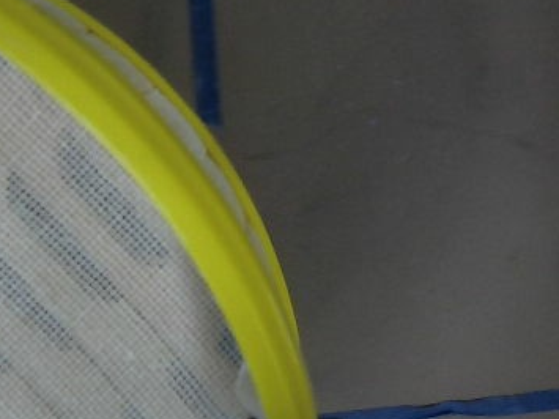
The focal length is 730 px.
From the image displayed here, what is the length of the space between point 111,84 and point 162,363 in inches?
2.54

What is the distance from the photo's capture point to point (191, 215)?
0.111 metres

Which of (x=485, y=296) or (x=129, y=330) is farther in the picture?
(x=485, y=296)

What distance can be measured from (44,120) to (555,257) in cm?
24.8

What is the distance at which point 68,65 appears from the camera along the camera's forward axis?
10.5cm

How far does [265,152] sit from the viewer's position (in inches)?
11.86

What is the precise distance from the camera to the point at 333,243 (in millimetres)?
310

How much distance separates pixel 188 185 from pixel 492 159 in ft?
0.740

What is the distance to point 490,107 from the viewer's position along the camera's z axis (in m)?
0.306

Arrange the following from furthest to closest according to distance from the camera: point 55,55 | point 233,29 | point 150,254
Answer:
1. point 233,29
2. point 150,254
3. point 55,55

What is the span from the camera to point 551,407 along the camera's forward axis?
329mm

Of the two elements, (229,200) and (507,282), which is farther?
(507,282)

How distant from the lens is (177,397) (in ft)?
0.490

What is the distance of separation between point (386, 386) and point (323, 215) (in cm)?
8.1

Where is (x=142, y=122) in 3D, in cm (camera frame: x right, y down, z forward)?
(-2.0, -1.3, 10.8)

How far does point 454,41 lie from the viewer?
301mm

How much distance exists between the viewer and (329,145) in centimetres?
30.3

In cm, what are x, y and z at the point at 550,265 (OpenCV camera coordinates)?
(11.6, 2.4, 31.9)

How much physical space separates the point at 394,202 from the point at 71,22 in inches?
8.33

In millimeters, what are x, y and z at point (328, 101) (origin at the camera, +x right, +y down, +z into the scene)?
(20, -45, 301)

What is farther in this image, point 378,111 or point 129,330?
point 378,111

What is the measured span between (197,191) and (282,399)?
0.037m

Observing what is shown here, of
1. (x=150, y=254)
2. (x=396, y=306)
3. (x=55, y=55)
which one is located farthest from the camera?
(x=396, y=306)
